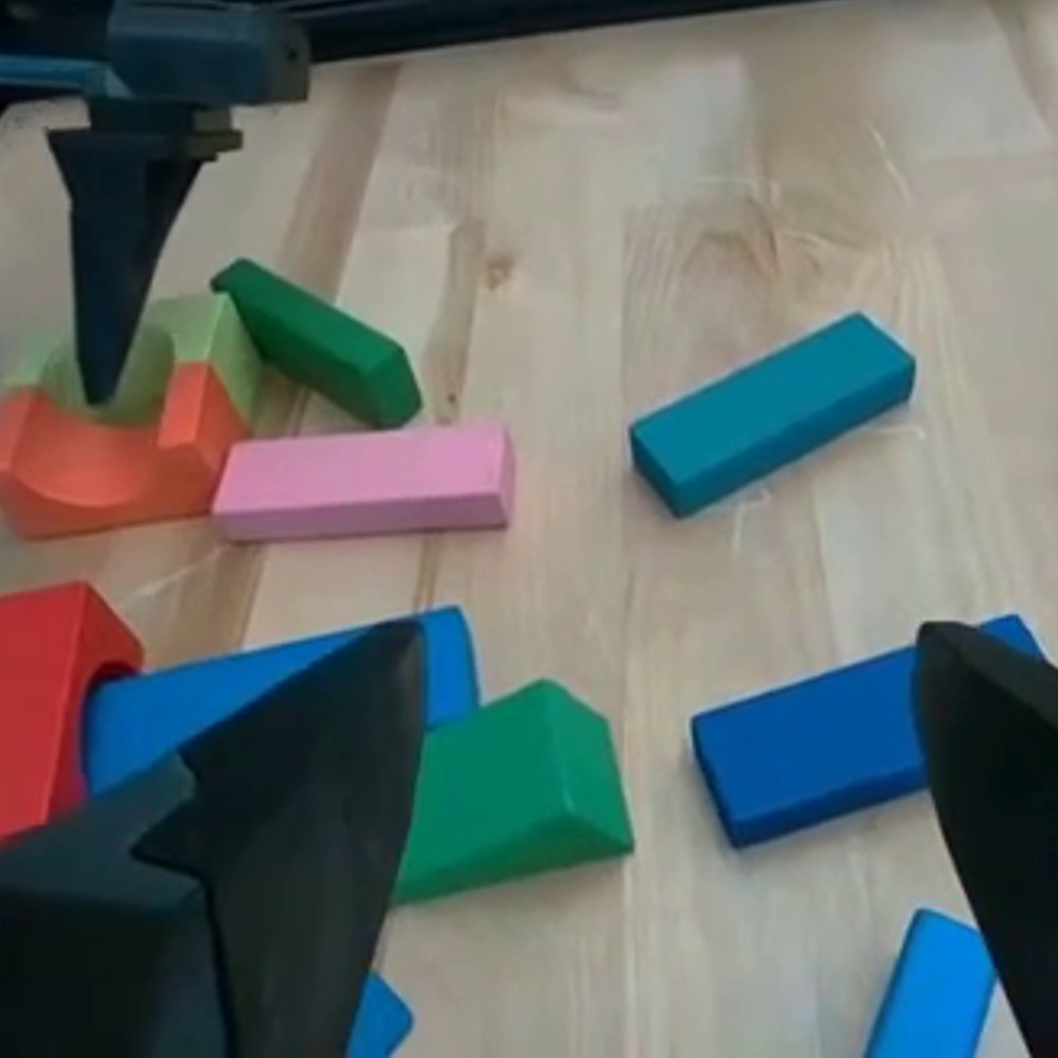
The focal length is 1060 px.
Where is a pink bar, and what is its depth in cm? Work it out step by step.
Pixel: (367, 480)
Edges: (216, 493), (513, 473)
Apparent span = √((513 − 216)² + (493 − 473)²) = 298 px
Actual span ≈ 7.8 cm
Depth = focal length × actual span / apparent span = 1060 × 7.8 / 298 = 27.7 cm
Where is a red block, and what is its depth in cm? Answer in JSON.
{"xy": [43, 642], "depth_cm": 22.8}
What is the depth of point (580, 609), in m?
0.248
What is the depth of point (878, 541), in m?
0.248
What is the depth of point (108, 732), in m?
0.227
